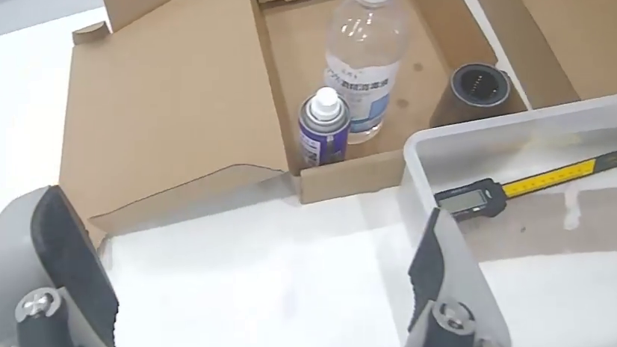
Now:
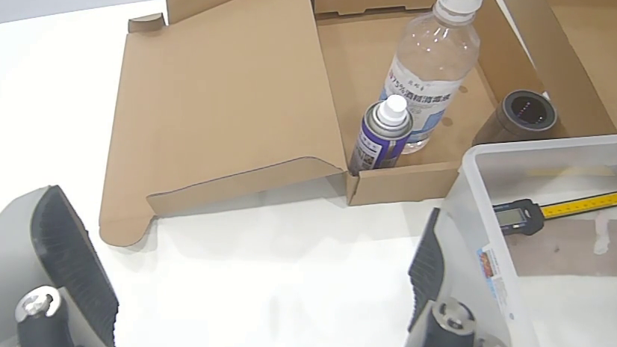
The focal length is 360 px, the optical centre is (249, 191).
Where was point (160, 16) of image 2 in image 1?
[102, 24]
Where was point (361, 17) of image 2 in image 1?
[309, 1]
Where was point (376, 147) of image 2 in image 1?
[315, 144]
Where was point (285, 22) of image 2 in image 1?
[224, 18]
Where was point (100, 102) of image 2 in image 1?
[50, 121]
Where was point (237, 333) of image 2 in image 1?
out of view
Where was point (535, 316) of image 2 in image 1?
[503, 302]
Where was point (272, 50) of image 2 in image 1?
[212, 49]
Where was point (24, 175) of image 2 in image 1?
out of view
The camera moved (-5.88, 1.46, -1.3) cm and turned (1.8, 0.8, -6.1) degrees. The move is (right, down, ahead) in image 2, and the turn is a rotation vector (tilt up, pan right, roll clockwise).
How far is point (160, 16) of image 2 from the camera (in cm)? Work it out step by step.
Same point in image 1: (102, 24)
Lens distortion: small
With the camera's turn undone = (102, 24) rotated by (-1.8, -0.8, 6.1) degrees = (116, 22)
Shift in x = 116 − 160 = -44 px
Pixels from centre = 116 − 249 = -133 px
Depth = (focal length × move right − pixels from centre × move ahead) / shift = (360 × (-5.88) − (-133) × (-1.3)) / (-44) = (-2116.8 − 172.9) / (-44) = -2289.7 / (-44) = 52.0 cm
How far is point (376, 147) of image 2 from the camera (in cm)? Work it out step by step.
Same point in image 1: (315, 144)
Lens distortion: small
With the camera's turn undone = (315, 144) rotated by (-1.8, -0.8, 6.1) degrees = (314, 163)
Shift in x = 314 − 376 = -62 px
Pixels from centre = 314 − 249 = 65 px
Depth = (focal length × move right − pixels from centre × move ahead) / shift = (360 × (-5.88) − 65 × (-1.3)) / (-62) = (-2116.8 − (-84.5)) / (-62) = -2032.3 / (-62) = 32.8 cm
